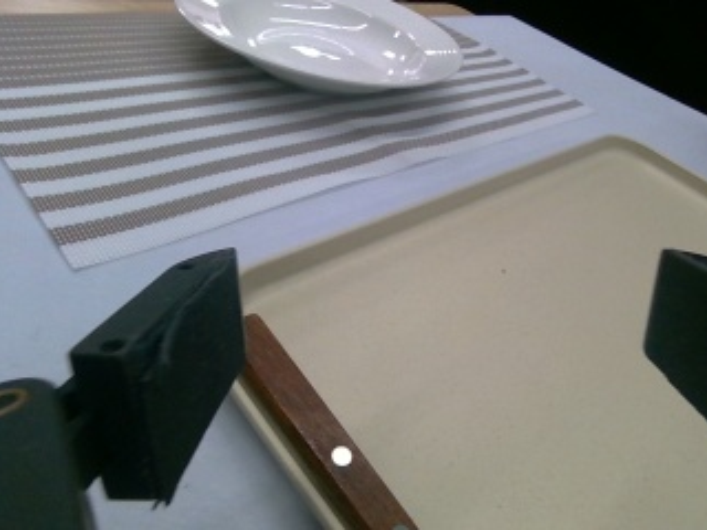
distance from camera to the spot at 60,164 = 23.7 cm.
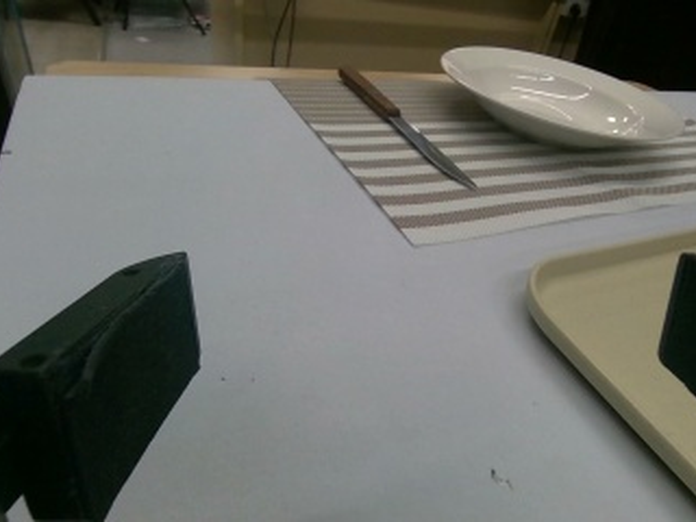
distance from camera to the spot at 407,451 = 15.0 cm.
